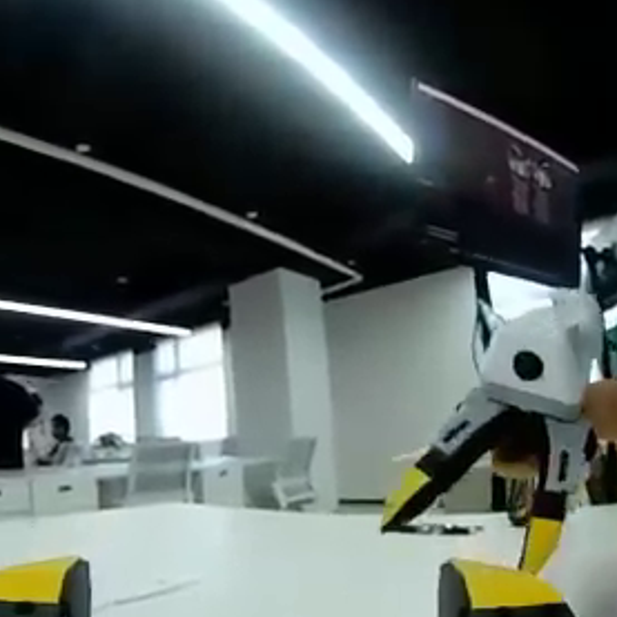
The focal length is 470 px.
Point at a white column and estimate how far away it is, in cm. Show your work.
Position in the image: (277, 310)
Opposite edges: (234, 394), (328, 388)
Size in the image = sqrt((328 - 234)^2 + (394 - 388)^2) = 94 px
Real size ≈ 100.0 cm
Depth = focal length * real size / size in the image = 470 * 100.0 / 94 = 500.0 cm
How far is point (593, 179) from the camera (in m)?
2.922
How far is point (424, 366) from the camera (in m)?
4.914
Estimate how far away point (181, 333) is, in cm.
606.0
